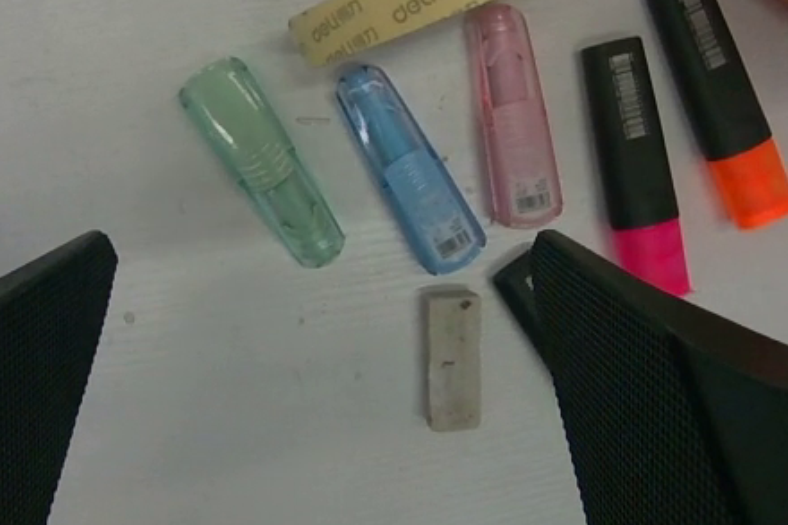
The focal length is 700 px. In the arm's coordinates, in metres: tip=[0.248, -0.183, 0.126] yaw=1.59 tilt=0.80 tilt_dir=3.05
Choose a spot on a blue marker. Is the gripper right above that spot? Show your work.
Blue marker: at (441, 228)
Going straight down, the gripper lands at: (292, 218)
Error right in the picture ≈ 0.056 m
Error up in the picture ≈ -0.004 m
Picture right, in the arm's axes = (cos(yaw), sin(yaw)) = (cos(1.59), sin(1.59)) = (-0.019, 1.000)
Picture up, in the arm's axes = (-sin(yaw), cos(yaw)) = (-1.000, -0.019)
Move = error right · picture right + error up · picture up = 0.056 · (-0.019, 1.000) + (-0.004) · (-1.000, -0.019) = (0.003, 0.056) m
New position = tip + move = (0.248, -0.183) + (0.003, 0.056) = (0.251, -0.127) m
Distance to move = √(0.003² + 0.056²) = 0.056 m
Lined up (within 0.02 m)? 0.056 ≥ 0.02, so no
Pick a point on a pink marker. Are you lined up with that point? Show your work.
Pink marker: at (513, 115)
Going straight down, the gripper lands at: (292, 218)
Error right in the picture ≈ 0.083 m
Error up in the picture ≈ 0.038 m
Picture right, in the arm's axes = (cos(yaw), sin(yaw)) = (cos(1.59), sin(1.59)) = (-0.019, 1.000)
Picture up, in the arm's axes = (-sin(yaw), cos(yaw)) = (-1.000, -0.019)
Move = error right · picture right + error up · picture up = 0.083 · (-0.019, 1.000) + 0.038 · (-1.000, -0.019) = (-0.040, 0.082) m
New position = tip + move = (0.248, -0.183) + (-0.040, 0.082) = (0.208, -0.101) m
Distance to move = √((-0.040)² + 0.082²) = 0.091 m
Lined up (within 0.02 m)? 0.091 ≥ 0.02, so no
